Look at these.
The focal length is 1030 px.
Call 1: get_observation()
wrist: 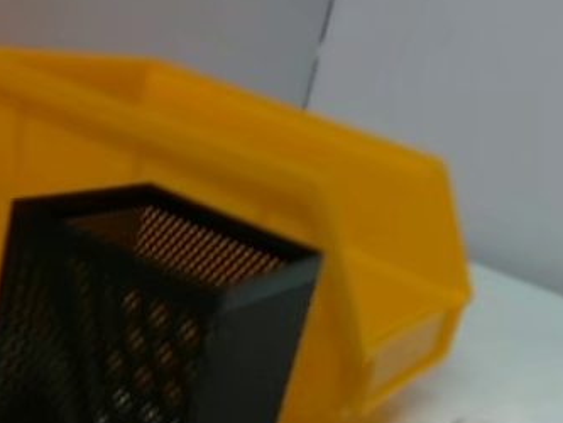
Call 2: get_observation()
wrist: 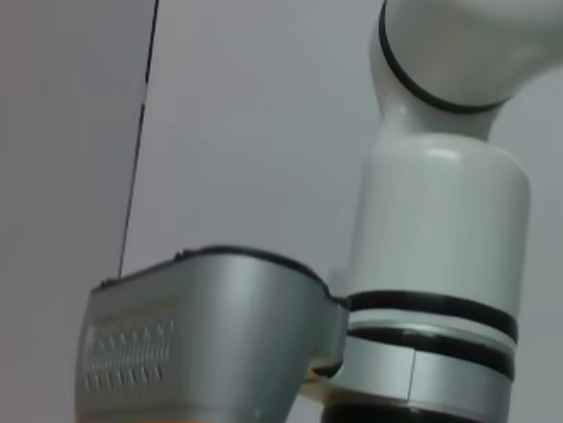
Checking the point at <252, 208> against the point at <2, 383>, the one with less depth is the point at <2, 383>.
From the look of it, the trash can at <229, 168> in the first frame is 41.7 cm from the camera.
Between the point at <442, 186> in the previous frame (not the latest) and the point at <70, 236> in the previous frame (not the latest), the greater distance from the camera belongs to the point at <442, 186> in the previous frame (not the latest).
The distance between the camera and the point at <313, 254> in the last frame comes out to 87.3 cm.
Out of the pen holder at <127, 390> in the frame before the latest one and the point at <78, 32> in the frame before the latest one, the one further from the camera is the point at <78, 32> in the frame before the latest one.
